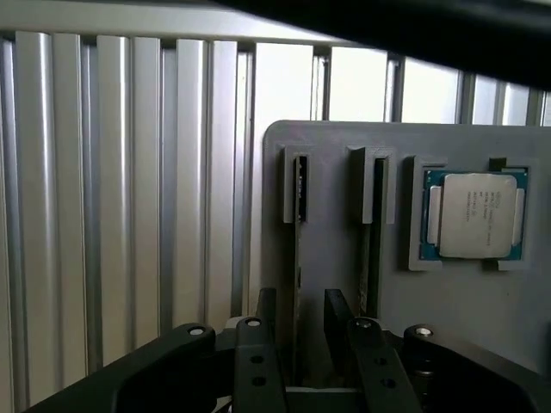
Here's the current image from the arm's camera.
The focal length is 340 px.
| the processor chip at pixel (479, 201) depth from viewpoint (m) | 0.166 |
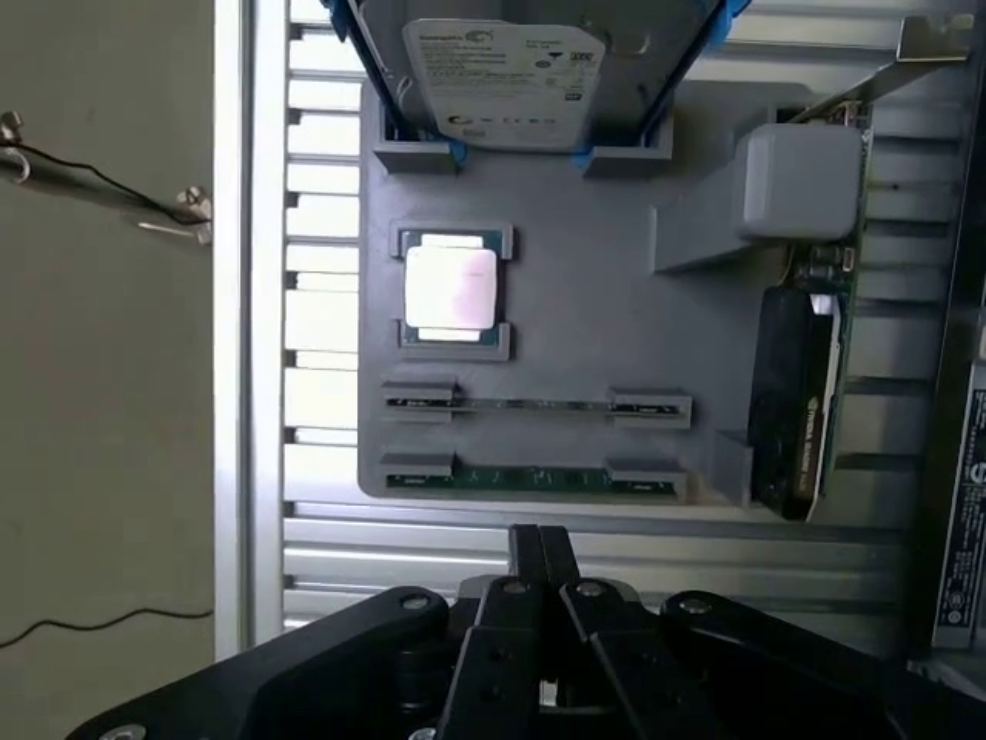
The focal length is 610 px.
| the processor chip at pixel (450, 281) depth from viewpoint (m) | 0.283 |
